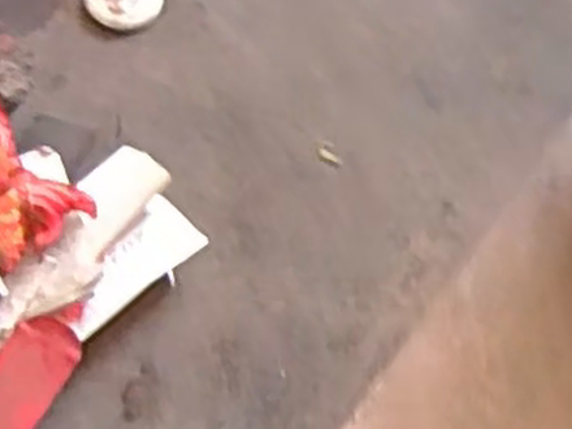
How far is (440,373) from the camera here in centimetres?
52.9

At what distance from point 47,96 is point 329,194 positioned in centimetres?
42.9

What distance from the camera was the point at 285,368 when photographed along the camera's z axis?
132.6 centimetres

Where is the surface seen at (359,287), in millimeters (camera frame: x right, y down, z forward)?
(102, 102, 1375)

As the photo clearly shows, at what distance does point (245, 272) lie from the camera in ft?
4.533

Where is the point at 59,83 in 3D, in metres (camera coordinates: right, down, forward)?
(-0.329, -0.189, 1.455)

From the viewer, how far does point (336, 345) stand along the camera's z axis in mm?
1342

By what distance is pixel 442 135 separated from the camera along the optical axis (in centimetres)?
151.1

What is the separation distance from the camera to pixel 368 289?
1377mm

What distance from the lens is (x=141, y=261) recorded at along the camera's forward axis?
52.67 inches

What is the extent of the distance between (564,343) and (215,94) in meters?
1.019

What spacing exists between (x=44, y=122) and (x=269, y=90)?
335mm

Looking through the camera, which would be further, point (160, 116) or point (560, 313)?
point (160, 116)

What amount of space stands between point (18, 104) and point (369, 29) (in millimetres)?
558

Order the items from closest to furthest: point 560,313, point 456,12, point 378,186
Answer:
point 560,313, point 378,186, point 456,12

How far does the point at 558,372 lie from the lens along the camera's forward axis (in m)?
0.538

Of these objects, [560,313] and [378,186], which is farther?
[378,186]

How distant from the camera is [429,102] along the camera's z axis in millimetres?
1541

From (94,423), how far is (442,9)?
847 millimetres

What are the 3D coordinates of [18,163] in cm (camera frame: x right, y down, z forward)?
(-34.7, -6.7, 130.5)

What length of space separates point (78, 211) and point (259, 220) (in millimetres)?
261

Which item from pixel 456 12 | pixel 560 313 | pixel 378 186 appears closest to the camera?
pixel 560 313
